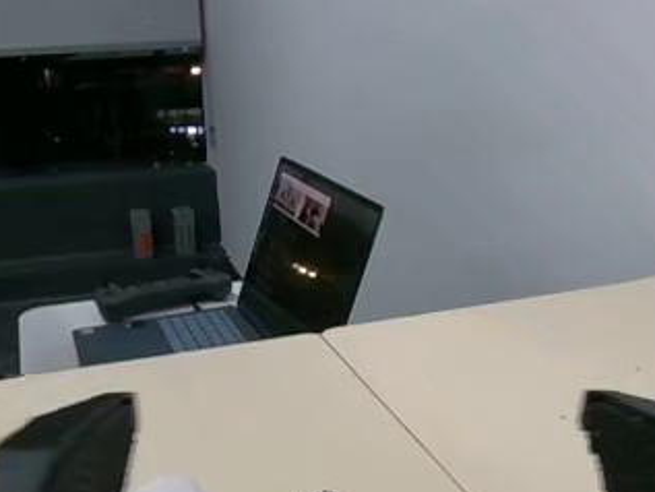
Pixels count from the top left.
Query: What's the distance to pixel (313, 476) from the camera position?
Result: 45.7 cm
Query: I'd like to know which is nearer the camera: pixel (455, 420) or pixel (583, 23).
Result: pixel (455, 420)
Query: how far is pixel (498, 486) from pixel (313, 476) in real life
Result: 10.4 cm
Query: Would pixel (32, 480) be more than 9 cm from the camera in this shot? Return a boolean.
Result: false
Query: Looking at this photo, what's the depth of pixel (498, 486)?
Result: 44.8 cm
